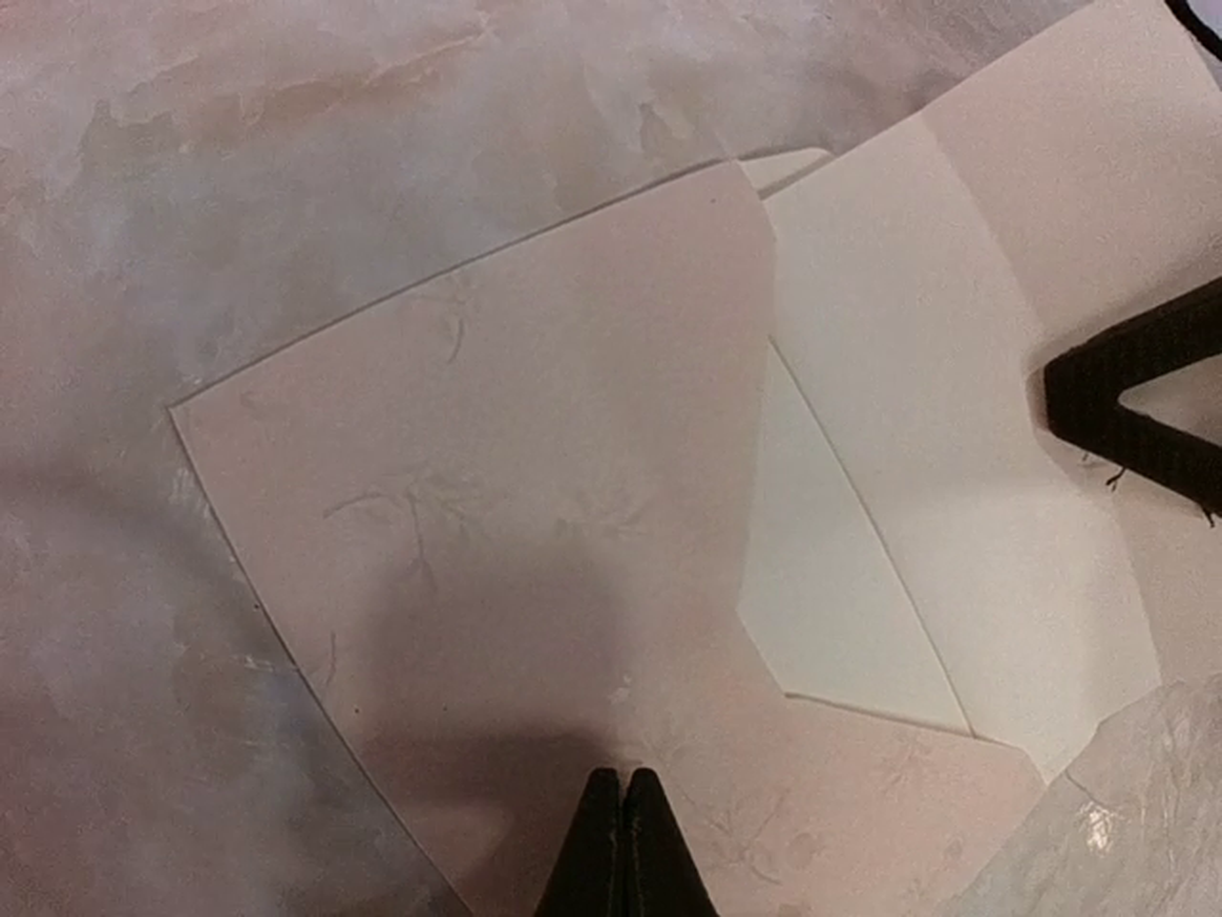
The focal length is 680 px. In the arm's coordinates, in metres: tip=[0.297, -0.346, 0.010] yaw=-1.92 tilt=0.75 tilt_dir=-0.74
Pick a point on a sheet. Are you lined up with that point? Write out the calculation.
Sheet: at (478, 488)
Going straight down, the gripper lands at: (613, 788)
Offset right in the image ≈ -0.021 m
Offset up in the image ≈ 0.047 m
Image right, in the arm's axes = (cos(yaw), sin(yaw)) = (cos(-1.92), sin(-1.92)) = (-0.342, -0.940)
Image up, in the arm's axes = (-sin(yaw), cos(yaw)) = (0.940, -0.342)
Move = offset right × image right + offset up × image up = -0.021 × (-0.342, -0.940) + 0.047 × (0.940, -0.342) = (0.051, 0.004) m
Target = tip + move = (0.297, -0.346) + (0.051, 0.004) = (0.348, -0.342) m
Distance to move = √(0.051² + 0.004²) = 0.051 m
Lined up (within 0.02 m)? 0.051 ≥ 0.02, so no
